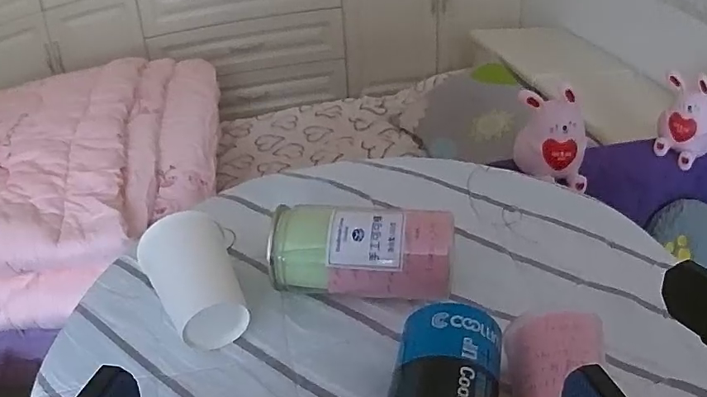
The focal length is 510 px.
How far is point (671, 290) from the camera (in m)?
0.129
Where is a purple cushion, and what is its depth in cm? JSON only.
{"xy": [636, 181], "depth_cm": 75.0}
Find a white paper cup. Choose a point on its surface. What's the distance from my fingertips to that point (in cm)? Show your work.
Where the fingertips would meet: pixel (345, 355), depth ~ 13.1 cm
White paper cup: pixel (182, 251), depth ~ 35.2 cm
Ahead = object depth - fingertip depth = 35.2 - 13.1 = 22.1 cm
Right of the fingertips ~ -11.7 cm
Down from the fingertips ~ -1.4 cm
Straight-line distance = sqrt(ahead**2 + right**2 + down**2) = sqrt(22.1**2 + (-11.7)**2 + (-1.4)**2) = 25.0 cm
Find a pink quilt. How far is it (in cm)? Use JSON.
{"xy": [30, 184], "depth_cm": 88.6}
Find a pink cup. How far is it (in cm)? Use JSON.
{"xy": [544, 344], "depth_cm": 27.8}
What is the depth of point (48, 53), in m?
1.710
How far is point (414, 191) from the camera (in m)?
0.498
